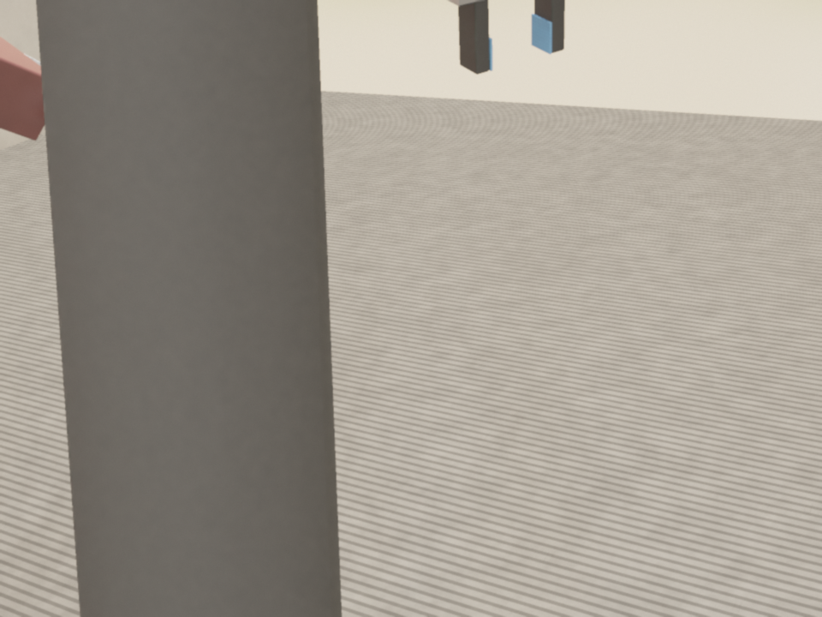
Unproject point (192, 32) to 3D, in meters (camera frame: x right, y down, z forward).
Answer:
(-0.042, -0.053, 0.252)

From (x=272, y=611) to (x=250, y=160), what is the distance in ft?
0.306

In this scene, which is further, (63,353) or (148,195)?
(63,353)

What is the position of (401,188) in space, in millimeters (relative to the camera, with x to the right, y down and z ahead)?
(-32, -387, 4239)

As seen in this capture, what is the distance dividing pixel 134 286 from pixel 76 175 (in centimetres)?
2.5

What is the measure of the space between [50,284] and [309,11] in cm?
352.6

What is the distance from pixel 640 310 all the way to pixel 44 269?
1.741 m

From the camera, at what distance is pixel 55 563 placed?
228.0 centimetres

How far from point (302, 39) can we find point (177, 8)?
2.9cm

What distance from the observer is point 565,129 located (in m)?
4.744

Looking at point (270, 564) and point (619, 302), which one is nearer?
point (270, 564)

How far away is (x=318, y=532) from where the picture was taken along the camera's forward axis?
283 millimetres

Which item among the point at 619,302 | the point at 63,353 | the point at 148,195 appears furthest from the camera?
the point at 619,302

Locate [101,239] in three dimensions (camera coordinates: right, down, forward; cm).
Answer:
(-6.1, -1.4, 26.1)

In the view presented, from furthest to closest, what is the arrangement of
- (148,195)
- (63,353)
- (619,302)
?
1. (619,302)
2. (63,353)
3. (148,195)

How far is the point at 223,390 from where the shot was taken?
0.263 m

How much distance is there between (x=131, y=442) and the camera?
26.6 cm

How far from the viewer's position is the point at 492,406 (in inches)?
106.22

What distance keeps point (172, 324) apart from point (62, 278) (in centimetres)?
2.9

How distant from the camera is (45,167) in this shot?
4917 mm

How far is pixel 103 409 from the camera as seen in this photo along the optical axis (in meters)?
0.267

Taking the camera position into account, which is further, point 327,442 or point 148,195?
point 327,442

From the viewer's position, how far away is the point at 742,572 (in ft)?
6.793
